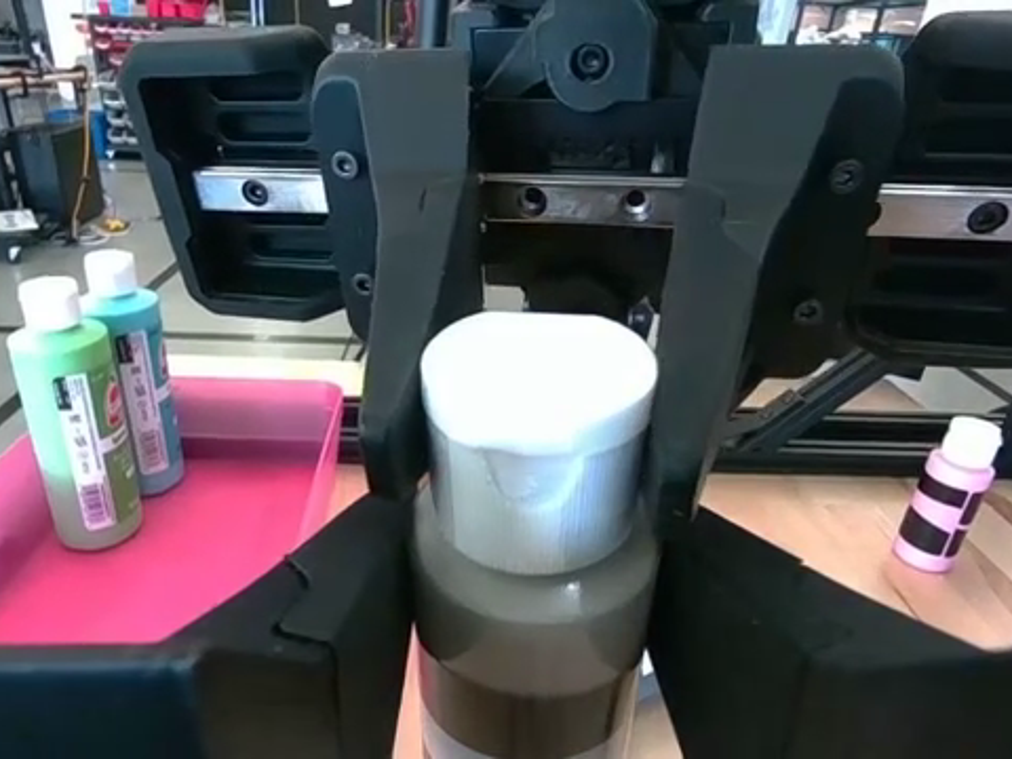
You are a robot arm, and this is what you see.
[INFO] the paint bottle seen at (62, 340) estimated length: 16.3 centimetres.
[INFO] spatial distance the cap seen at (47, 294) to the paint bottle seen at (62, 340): 2.5 centimetres.
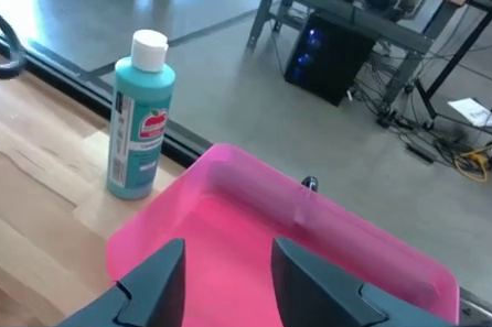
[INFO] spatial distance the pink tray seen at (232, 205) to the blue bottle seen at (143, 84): 17.2 centimetres.
